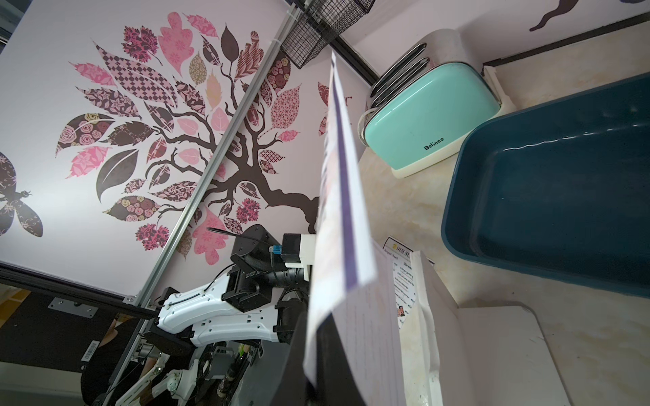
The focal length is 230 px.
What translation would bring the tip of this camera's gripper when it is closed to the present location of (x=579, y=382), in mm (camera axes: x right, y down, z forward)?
(297, 147, 162)

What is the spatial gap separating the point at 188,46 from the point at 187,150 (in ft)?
0.919

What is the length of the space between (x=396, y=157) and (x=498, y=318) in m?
0.356

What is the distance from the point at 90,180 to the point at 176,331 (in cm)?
46.5

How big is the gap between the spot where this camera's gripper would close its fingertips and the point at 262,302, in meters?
0.373

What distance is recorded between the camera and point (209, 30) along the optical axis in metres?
0.683

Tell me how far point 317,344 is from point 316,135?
82.8 centimetres

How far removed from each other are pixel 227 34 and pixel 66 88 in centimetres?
43.7

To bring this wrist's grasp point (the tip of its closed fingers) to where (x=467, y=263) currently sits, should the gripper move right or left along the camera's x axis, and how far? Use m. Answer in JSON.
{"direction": "right", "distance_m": 0.267}

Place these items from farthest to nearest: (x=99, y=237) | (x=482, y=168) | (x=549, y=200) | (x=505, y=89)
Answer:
1. (x=99, y=237)
2. (x=505, y=89)
3. (x=482, y=168)
4. (x=549, y=200)

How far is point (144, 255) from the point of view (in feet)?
2.313

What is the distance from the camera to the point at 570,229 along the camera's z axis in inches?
12.47

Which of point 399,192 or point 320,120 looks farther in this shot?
point 320,120

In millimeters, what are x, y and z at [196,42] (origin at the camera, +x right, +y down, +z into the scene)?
(-357, -422, 675)

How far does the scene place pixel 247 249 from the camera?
36.2 centimetres

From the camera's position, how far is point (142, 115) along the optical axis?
65.0 cm

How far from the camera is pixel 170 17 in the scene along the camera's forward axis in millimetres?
643

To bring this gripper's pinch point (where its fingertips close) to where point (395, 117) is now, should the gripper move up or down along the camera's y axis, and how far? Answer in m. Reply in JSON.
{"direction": "up", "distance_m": 0.207}

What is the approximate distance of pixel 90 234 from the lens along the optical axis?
2.121ft

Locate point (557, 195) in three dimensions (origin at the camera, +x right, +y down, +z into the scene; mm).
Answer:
(366, 1, 346)

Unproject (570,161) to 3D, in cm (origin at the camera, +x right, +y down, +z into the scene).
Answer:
(39.1, -4.7, 34.9)

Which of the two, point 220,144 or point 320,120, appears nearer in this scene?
point 220,144

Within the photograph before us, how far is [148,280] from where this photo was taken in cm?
70.2

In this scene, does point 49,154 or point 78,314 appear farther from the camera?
point 78,314

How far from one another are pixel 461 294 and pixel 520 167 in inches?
9.24

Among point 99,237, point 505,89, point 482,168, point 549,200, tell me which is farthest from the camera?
point 99,237

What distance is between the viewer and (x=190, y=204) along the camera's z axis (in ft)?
2.320
